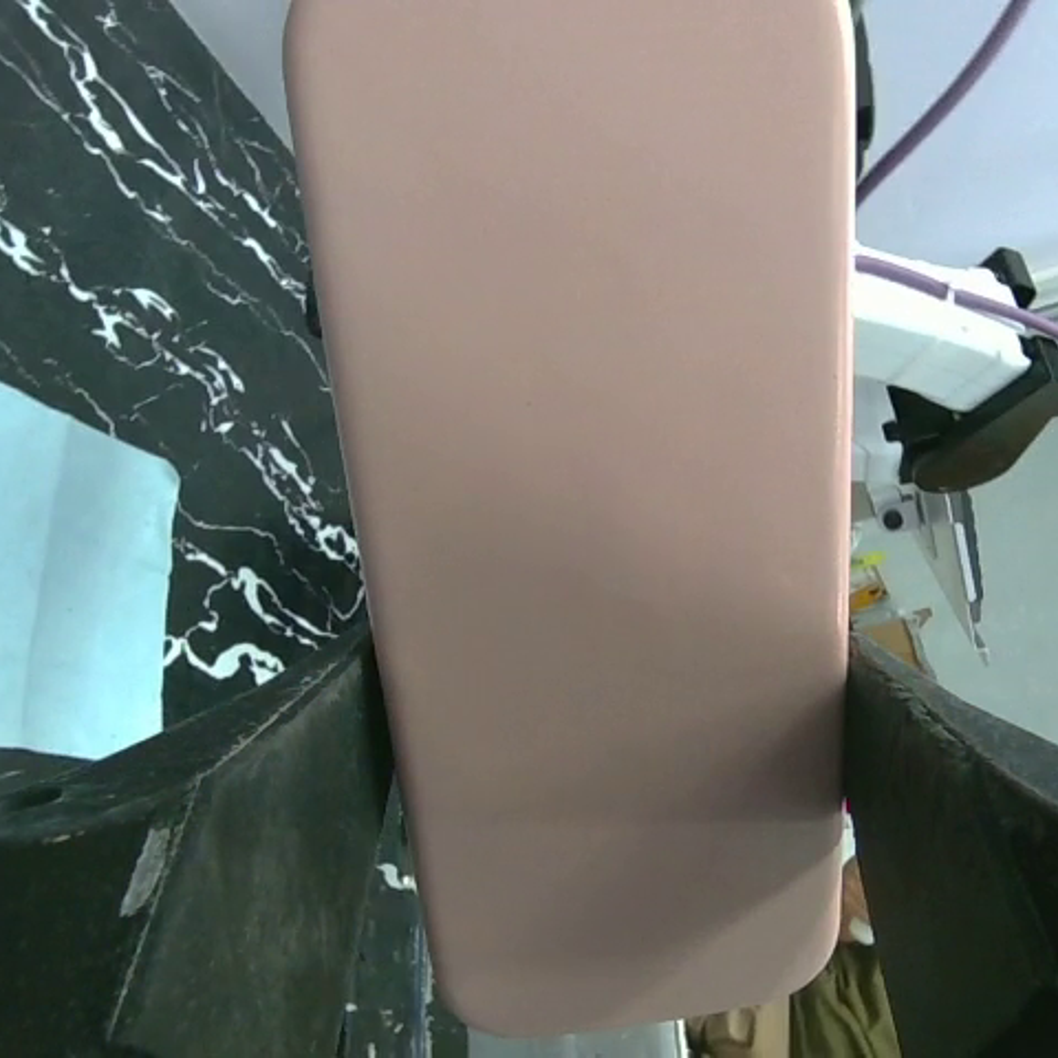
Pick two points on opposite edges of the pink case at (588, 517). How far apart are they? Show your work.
Real size ≈ 6.4 cm
Opposite edges: (358, 517), (847, 517)
Size in the image = 847 - 358 = 489 px
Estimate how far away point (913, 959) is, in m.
0.103
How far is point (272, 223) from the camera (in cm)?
55.6
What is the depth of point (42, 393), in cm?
35.7
